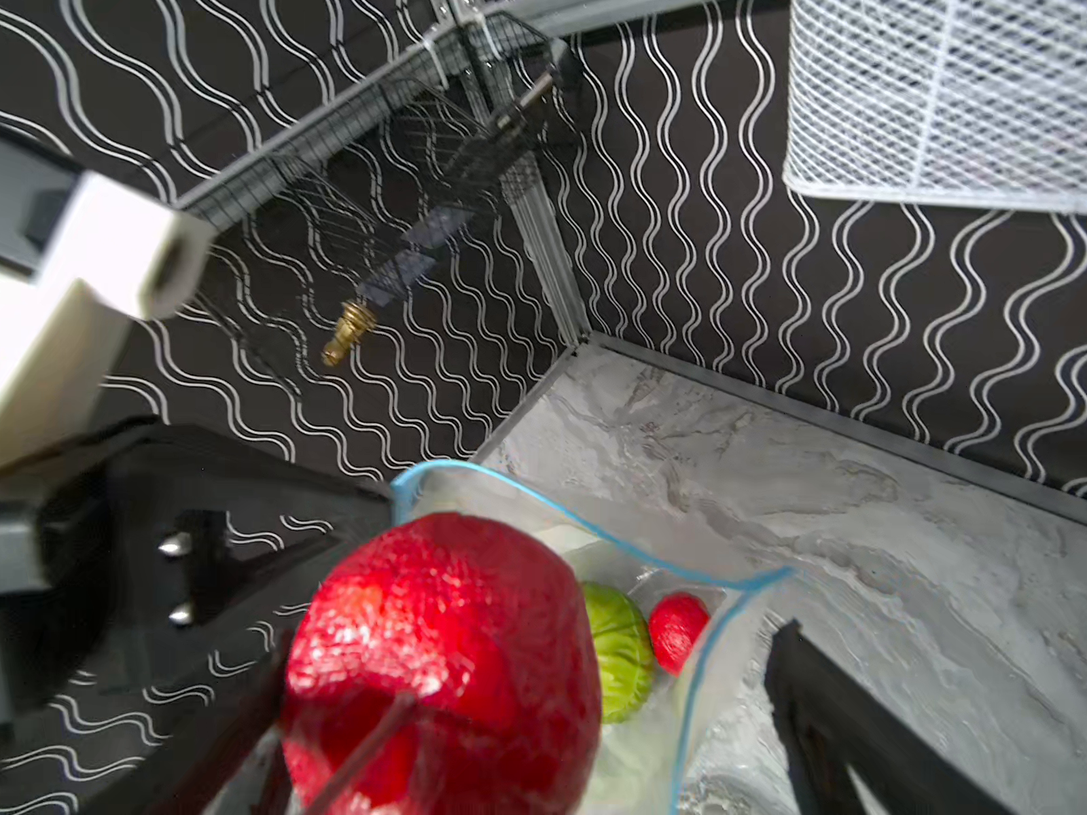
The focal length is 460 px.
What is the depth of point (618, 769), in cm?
36.5
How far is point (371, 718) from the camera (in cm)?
7.1
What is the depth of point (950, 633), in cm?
34.7
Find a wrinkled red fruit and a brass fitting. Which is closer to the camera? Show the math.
Wrinkled red fruit: pixel (449, 615), depth ≈ 7.3 cm
Brass fitting: pixel (358, 320), depth ≈ 36.7 cm
Compare the depths: 7.3 < 36.7
Closer: wrinkled red fruit
